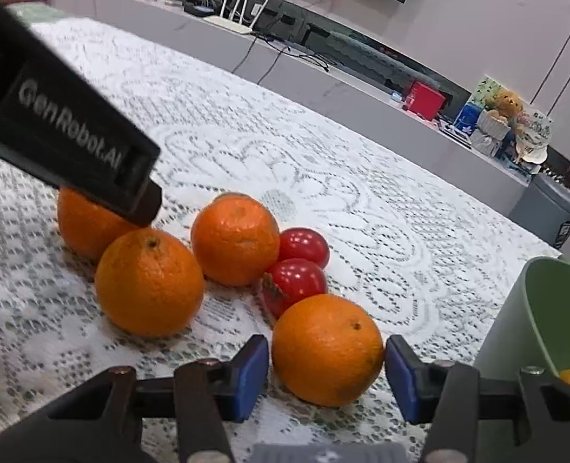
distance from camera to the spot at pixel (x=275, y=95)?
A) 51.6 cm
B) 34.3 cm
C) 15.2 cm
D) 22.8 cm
A)
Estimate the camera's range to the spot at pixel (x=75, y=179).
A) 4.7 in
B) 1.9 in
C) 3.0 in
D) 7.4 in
C)
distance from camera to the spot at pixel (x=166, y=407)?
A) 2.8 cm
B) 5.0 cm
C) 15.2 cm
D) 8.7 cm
D)
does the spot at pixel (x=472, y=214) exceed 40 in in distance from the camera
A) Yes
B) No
B)
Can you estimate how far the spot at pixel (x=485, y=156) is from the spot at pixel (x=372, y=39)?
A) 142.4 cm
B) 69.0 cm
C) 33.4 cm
B)
